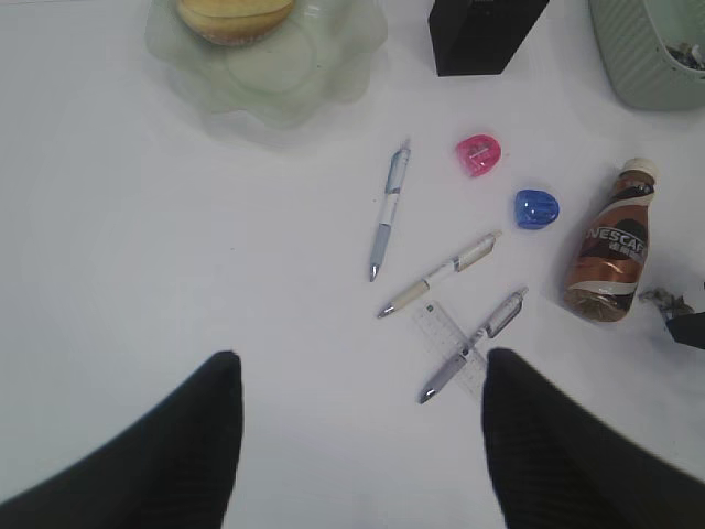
> Planning a pinch grasp on the pink sharpener seen at x=478, y=153: how wide is it?
~0.041 m
> In this picture, how far from the camera is the pen seen at x=483, y=247?
~0.512 m
